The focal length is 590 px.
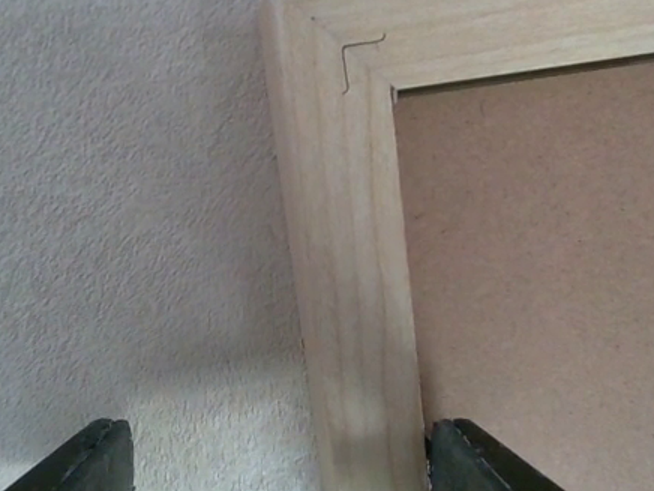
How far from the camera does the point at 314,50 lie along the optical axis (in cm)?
8.0

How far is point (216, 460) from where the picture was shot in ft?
0.337

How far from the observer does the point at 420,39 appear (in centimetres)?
8.3

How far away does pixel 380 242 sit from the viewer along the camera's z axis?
87 mm

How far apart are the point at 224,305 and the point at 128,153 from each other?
0.029 metres

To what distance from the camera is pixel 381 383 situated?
91 millimetres

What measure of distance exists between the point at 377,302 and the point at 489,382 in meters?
0.034

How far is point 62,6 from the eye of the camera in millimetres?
84

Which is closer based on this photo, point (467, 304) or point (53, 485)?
point (53, 485)

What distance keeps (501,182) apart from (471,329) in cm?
2.6

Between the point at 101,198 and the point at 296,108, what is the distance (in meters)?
0.035

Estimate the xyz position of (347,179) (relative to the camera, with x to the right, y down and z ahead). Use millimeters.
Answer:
(3, -9, 84)

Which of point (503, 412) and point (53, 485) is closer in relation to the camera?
point (53, 485)

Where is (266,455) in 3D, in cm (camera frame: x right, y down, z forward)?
(-1.1, 3.8, 10.5)

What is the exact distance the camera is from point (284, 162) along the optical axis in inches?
3.45

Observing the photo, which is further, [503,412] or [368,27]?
[503,412]

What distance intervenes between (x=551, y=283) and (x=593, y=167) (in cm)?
2.2

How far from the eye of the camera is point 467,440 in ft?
0.271

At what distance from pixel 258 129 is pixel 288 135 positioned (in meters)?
0.015

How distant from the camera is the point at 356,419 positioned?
91mm

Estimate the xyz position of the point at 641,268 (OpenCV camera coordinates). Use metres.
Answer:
(0.058, 0.004, 0.113)
